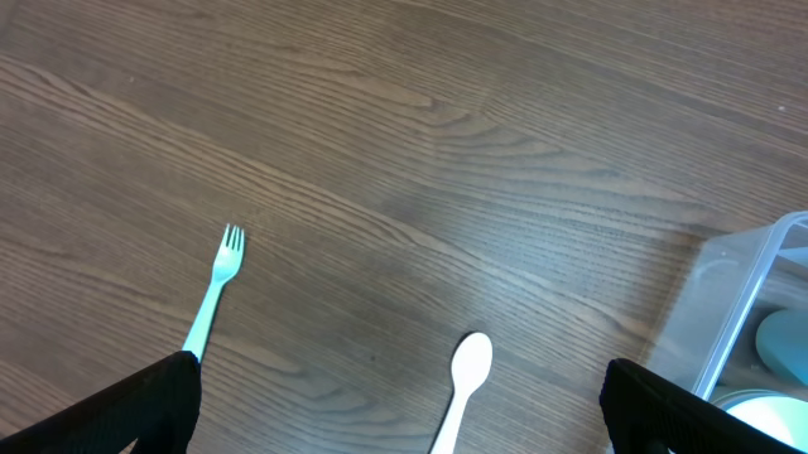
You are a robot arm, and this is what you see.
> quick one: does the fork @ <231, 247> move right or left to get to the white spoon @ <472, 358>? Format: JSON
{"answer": "right"}
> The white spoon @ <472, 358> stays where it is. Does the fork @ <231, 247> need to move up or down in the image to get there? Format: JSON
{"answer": "down"}
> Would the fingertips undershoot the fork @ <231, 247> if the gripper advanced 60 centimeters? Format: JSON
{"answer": false}
